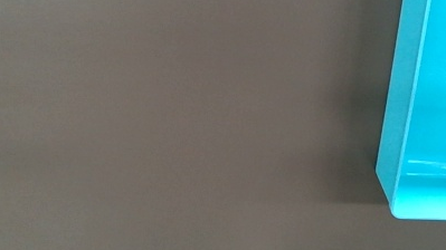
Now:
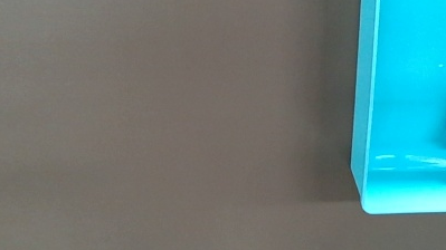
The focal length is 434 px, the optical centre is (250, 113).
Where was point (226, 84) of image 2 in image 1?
[259, 78]
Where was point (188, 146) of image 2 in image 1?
[215, 139]
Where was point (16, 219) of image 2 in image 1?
[32, 201]
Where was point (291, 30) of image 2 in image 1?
[329, 29]
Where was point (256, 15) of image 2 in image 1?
[296, 11]
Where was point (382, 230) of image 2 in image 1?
[401, 234]
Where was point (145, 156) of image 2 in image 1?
[171, 146]
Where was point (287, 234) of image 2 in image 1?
[306, 233]
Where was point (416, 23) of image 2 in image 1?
out of view
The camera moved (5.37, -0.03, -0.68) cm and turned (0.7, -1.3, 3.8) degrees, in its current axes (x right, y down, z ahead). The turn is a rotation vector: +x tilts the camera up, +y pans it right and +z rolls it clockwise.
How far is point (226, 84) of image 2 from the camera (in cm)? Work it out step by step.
Match in image 1: (259, 78)
Lens distortion: small
With the camera's turn undone = (259, 78) rotated by (-0.7, 1.3, -3.8) degrees = (267, 82)
Disparity in x = 267 − 226 = 41 px
Pixels from centre = 267 − 250 = 17 px
Depth = (focal length × move right − pixels from centre × move ahead) ÷ disparity = (434 × 5.37 − 17 × (-0.68)) ÷ 41 = (2330.58 − (-11.56)) ÷ 41 = 2342.14 ÷ 41 = 57.1 cm
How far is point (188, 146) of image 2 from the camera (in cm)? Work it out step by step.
Match in image 1: (215, 139)
Lens distortion: small
With the camera's turn undone = (215, 139) rotated by (-0.7, 1.3, -3.8) degrees = (227, 146)
Disparity in x = 227 − 188 = 39 px
Pixels from centre = 227 − 250 = -23 px
Depth = (focal length × move right − pixels from centre × move ahead) ÷ disparity = (434 × 5.37 − (-23) × (-0.68)) ÷ 39 = (2330.58 − 15.64) ÷ 39 = 2314.94 ÷ 39 = 59.4 cm
